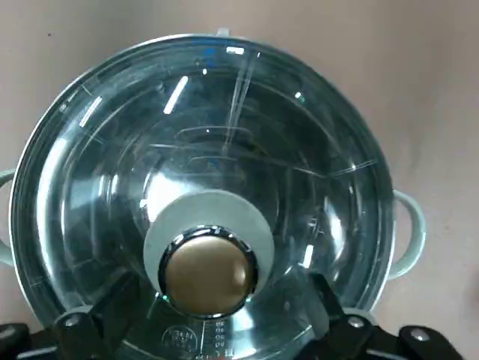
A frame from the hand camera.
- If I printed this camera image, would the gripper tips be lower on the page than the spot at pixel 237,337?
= no
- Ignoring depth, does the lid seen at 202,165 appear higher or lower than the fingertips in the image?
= higher
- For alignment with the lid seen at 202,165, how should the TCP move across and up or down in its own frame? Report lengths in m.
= left by 0.017; up by 0.058
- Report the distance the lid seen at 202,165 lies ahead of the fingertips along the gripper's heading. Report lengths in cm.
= 3.5
